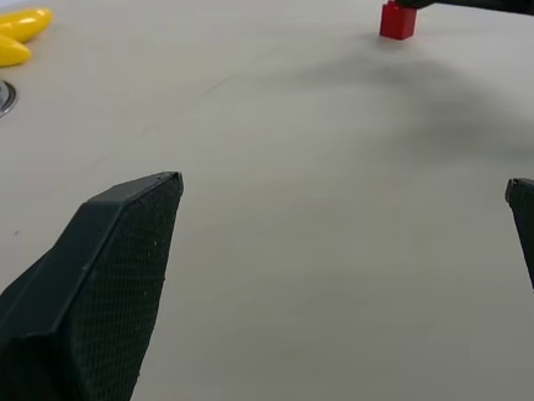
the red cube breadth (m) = 0.040
